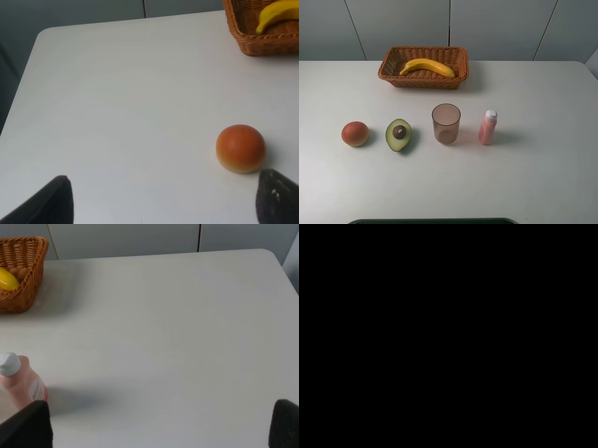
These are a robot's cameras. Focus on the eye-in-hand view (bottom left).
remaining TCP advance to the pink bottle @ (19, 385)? 20.3 cm
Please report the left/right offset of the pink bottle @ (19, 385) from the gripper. 15.5 cm left
